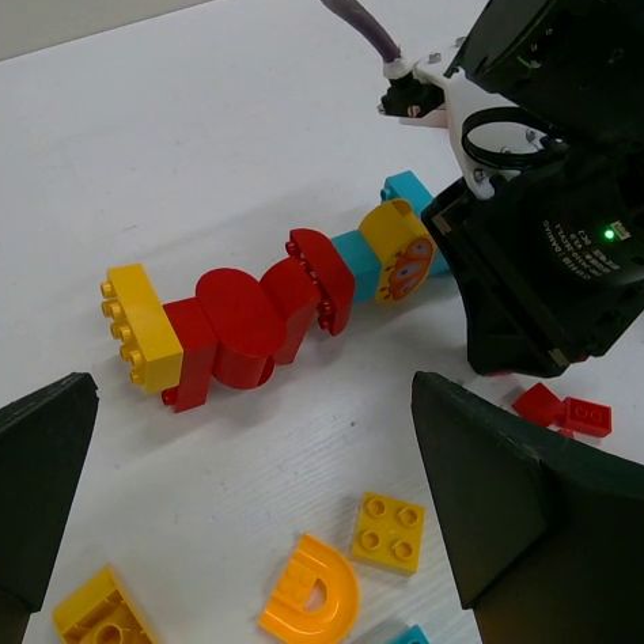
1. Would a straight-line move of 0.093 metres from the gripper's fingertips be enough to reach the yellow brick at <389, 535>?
no
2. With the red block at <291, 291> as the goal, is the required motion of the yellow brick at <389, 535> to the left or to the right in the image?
left
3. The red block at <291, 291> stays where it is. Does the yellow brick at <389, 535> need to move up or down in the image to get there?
up
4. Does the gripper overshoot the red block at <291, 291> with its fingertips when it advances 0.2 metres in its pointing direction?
yes
